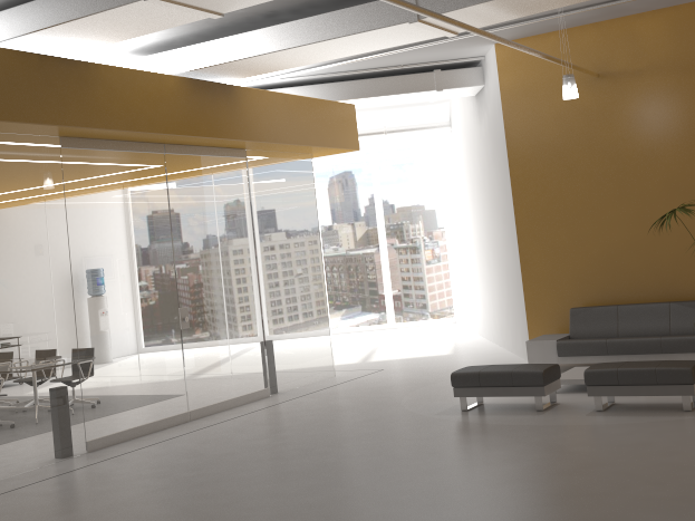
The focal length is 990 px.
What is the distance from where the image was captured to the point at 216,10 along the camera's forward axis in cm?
890

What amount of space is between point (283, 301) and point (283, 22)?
4.35 meters

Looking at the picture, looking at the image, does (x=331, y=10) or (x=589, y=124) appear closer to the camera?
(x=331, y=10)

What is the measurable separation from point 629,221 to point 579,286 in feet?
3.60

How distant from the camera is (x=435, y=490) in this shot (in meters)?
7.38

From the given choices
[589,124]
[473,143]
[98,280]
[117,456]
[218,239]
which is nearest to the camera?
[117,456]

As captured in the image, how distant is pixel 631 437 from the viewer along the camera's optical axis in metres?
8.62

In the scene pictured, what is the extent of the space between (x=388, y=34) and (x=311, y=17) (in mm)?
842

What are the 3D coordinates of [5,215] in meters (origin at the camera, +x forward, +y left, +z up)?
(9.36, 3.32, 0.43)

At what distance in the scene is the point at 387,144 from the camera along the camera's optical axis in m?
22.1

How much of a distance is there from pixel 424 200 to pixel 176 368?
37.9 ft

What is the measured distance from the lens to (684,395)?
954cm

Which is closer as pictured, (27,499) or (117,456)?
(27,499)

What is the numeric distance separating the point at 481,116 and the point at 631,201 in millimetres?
3365

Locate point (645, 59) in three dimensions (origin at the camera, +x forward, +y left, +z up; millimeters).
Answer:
(13083, -3863, 2621)

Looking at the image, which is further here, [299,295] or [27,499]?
[299,295]

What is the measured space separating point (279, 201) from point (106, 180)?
11.4ft

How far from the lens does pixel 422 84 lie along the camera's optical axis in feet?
49.8

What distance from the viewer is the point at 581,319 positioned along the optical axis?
1327 centimetres

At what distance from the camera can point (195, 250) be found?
11982 mm

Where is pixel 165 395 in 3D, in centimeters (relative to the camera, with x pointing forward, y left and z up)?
(1128, 208, -154)

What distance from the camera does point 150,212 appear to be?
11.3 meters

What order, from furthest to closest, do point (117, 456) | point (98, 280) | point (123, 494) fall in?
1. point (98, 280)
2. point (117, 456)
3. point (123, 494)
